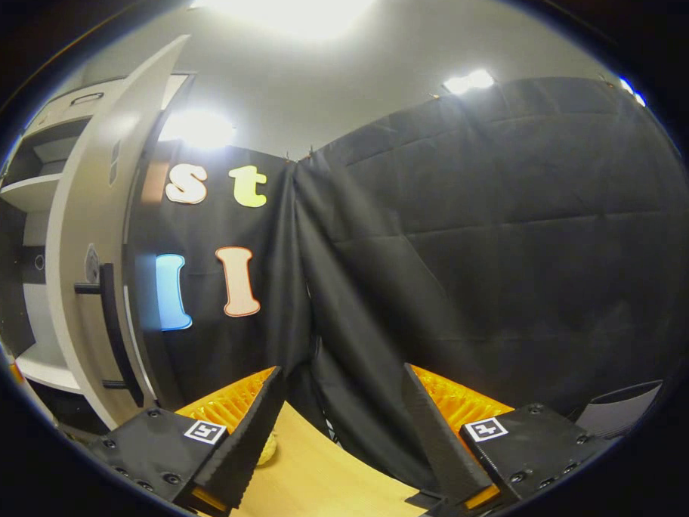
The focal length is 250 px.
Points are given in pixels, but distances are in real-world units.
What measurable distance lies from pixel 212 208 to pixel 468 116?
1.002 m

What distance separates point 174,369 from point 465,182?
1129 millimetres

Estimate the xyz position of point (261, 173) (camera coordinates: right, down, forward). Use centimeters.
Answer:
(-42.1, -49.3, 110.5)

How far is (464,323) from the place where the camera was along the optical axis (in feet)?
1.772

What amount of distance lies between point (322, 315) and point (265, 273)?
32.6cm

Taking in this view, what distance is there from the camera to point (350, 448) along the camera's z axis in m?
0.779

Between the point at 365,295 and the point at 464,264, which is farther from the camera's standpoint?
the point at 365,295

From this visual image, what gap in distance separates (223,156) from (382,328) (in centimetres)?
109.7

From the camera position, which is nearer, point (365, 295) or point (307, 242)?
point (365, 295)

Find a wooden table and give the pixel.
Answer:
[310,489]

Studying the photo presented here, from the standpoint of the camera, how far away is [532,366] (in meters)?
0.387

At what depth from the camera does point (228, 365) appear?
2.508 ft

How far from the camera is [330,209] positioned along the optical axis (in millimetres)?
973

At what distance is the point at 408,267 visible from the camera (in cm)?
67.1

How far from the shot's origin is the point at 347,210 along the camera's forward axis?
0.880 m

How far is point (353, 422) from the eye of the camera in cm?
78.4

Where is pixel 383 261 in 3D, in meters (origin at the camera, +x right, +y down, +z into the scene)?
(0.119, 0.009, 0.729)

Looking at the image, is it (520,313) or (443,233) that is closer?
(520,313)
